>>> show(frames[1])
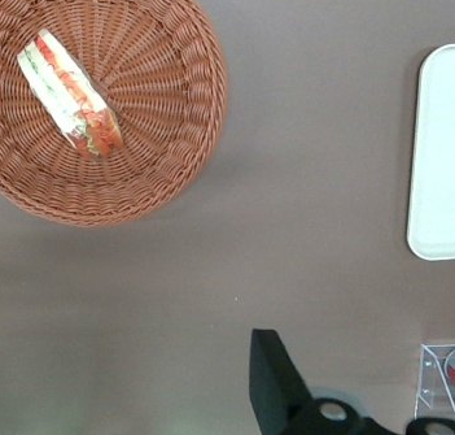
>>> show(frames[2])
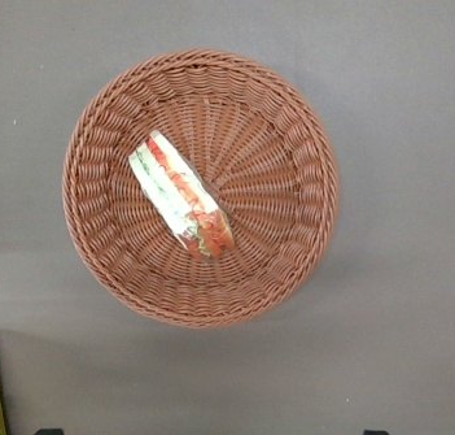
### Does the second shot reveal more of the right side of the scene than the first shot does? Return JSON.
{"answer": "no"}

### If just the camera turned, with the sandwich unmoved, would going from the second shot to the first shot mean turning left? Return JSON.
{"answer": "no"}

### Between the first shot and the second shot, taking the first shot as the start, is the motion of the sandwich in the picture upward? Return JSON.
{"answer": "no"}

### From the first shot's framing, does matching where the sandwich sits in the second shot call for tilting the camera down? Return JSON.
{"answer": "no"}

